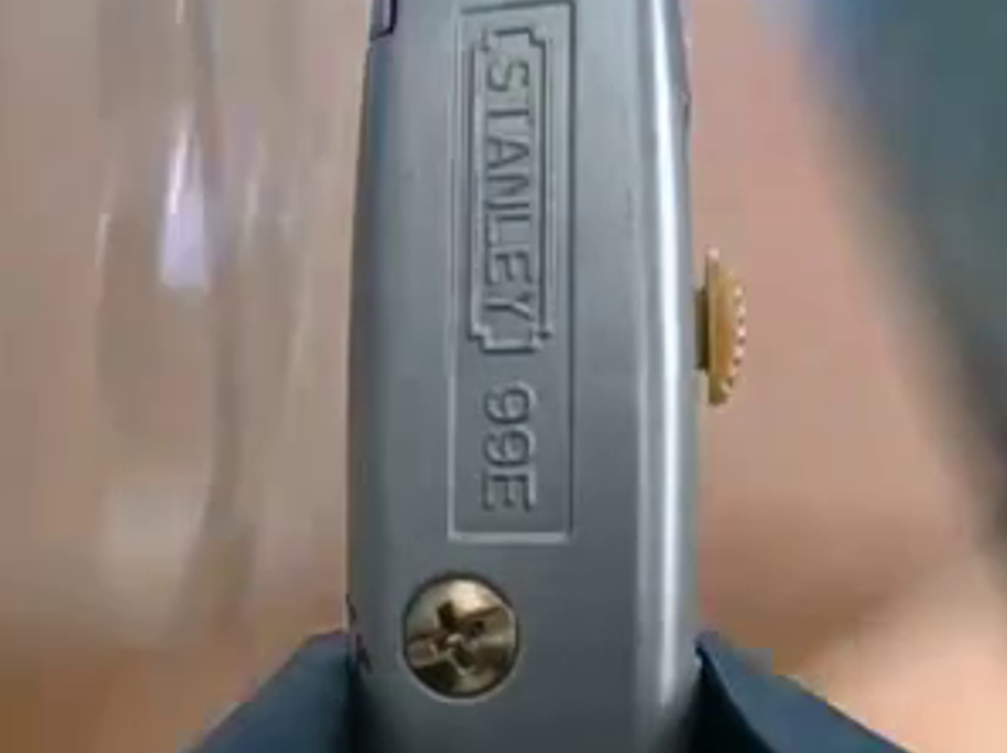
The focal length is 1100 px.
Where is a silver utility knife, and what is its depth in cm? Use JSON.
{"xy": [523, 249], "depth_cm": 8.5}
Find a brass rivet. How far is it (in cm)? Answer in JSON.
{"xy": [462, 622], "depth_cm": 8.6}
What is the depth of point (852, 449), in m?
0.253
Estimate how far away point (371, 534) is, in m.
0.088
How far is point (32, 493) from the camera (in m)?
0.205
